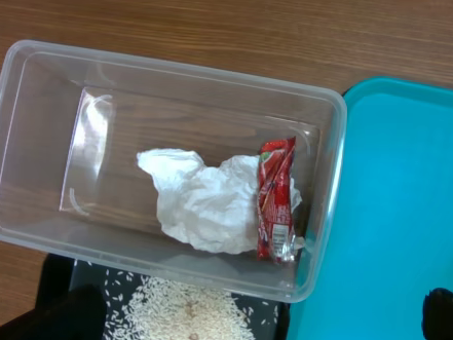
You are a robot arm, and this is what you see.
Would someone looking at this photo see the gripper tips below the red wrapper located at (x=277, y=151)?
yes
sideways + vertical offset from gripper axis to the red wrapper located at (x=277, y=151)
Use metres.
right 0.012 metres / down 0.056 metres
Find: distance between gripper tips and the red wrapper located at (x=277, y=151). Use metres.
approximately 0.273 metres
